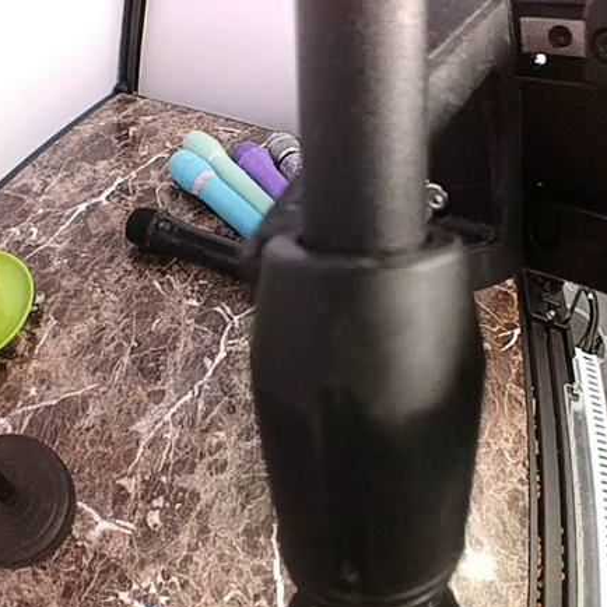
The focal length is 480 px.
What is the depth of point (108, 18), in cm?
58.7
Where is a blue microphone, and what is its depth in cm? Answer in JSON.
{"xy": [195, 175], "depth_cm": 54.4}
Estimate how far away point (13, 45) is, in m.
0.411
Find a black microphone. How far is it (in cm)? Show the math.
Pixel: (160, 234)
Opposite edges: (182, 259), (192, 225)
Span in pixels = √((192 - 182)² + (259 - 225)²) = 35 px
Actual span ≈ 3.7 cm
Distance = focal length · actual span / span in pixels = 480 · 3.7 / 35 = 50.7 cm
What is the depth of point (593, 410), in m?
0.543
